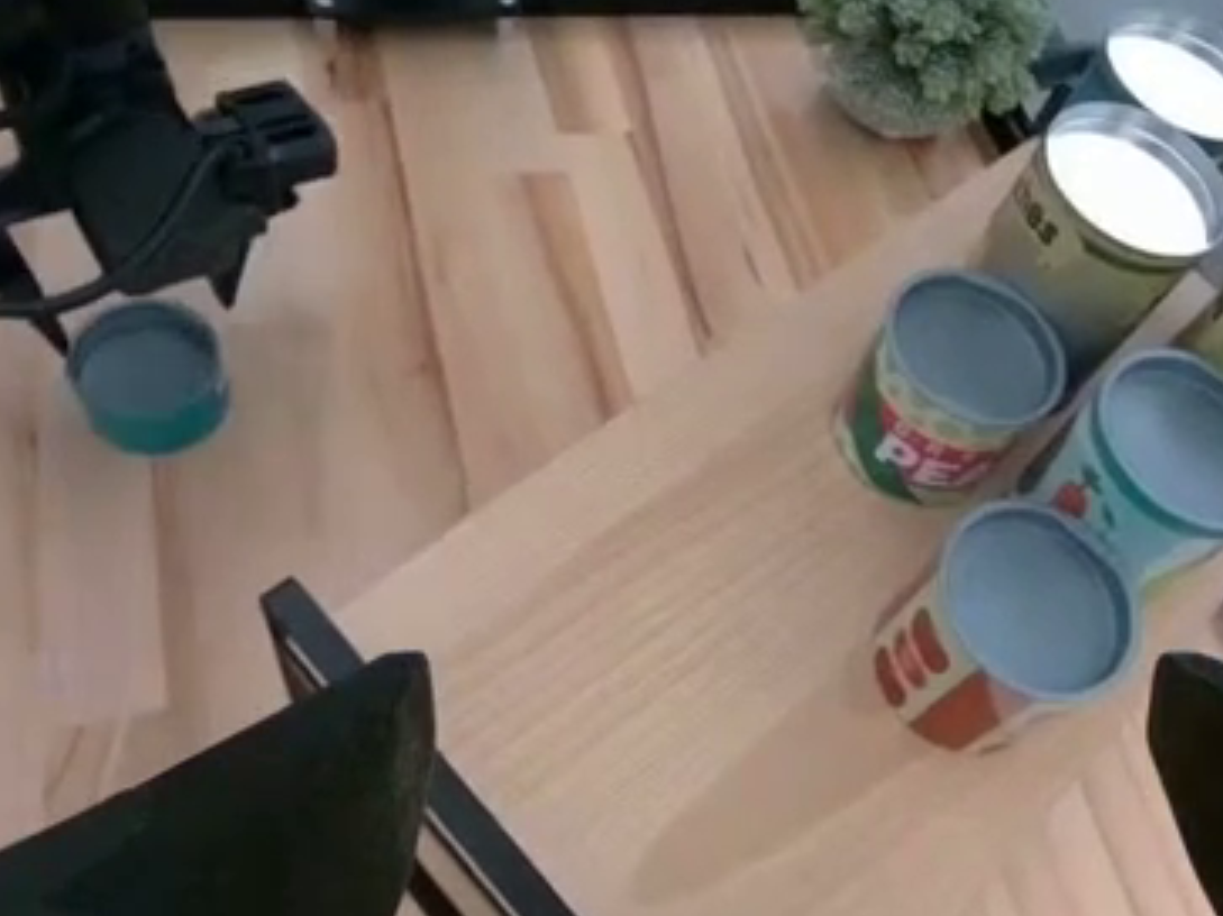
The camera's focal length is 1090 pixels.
Q1. Tell me the width of the tomato-labelled can located at column 958, row 385 in the real world. Measure in mm. A rough figure will do. Leave out the unit.
A1. 57

Q2. How far is the teal can located at column 1167, row 463 from me, looking through this camera? Measure in mm. A rough figure will do. Leave out the unit.
A2. 331

Q3. How long do you think the tomato-labelled can located at column 958, row 385 is? Measure in mm. A rough figure will do. Leave out the unit.
A3. 84

